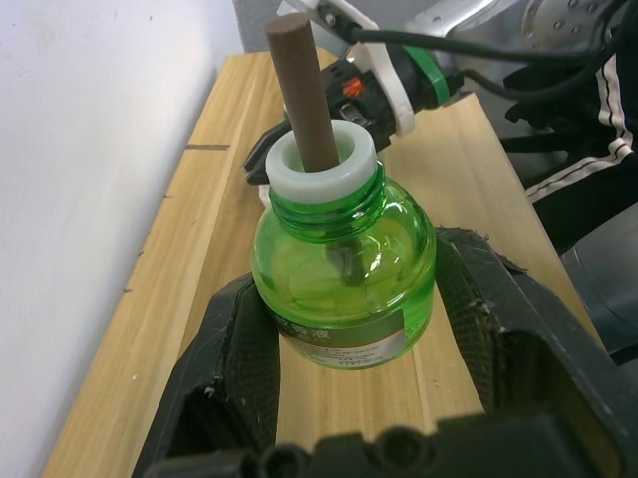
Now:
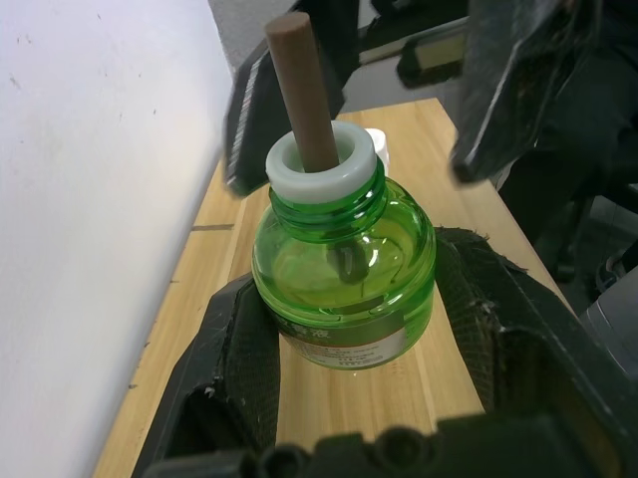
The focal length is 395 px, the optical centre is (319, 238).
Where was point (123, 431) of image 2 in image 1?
[118, 329]
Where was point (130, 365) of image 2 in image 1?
[123, 272]
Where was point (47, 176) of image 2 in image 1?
[42, 68]
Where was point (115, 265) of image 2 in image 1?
[110, 172]
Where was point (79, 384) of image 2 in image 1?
[75, 282]
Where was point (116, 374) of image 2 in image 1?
[110, 279]
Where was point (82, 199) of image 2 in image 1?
[77, 99]
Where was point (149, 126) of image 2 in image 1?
[145, 34]
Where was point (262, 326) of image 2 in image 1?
on the gripper
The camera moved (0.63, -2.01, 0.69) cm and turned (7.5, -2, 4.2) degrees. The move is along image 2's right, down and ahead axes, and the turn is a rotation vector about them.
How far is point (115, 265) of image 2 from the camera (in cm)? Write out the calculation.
Same point in image 1: (110, 172)
Lens distortion: small
Corrected for the turn = (110, 172) rotated by (-7.5, 2, -4.2) degrees = (127, 239)
Disparity in y = 239 - 265 = -26 px
Pixels from centre = 239 - 238 = 1 px
Depth = (focal length × move down - pixels from centre × move ahead) / disparity = (395 × (-2.01) - 1 × 0.69) / (-26) = (-793.95 - 0.69) / (-26) = -794.64 / (-26) = 30.6 cm
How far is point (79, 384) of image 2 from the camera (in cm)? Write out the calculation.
Same point in image 1: (75, 282)
Lens distortion: small
Corrected for the turn = (75, 282) rotated by (-7.5, 2, -4.2) degrees = (93, 351)
Disparity in y = 351 - 384 = -33 px
Pixels from centre = 351 - 238 = 113 px
Depth = (focal length × move down - pixels from centre × move ahead) / disparity = (395 × (-2.01) - 113 × 0.69) / (-33) = (-793.95 - 77.97) / (-33) = -871.92 / (-33) = 26.4 cm
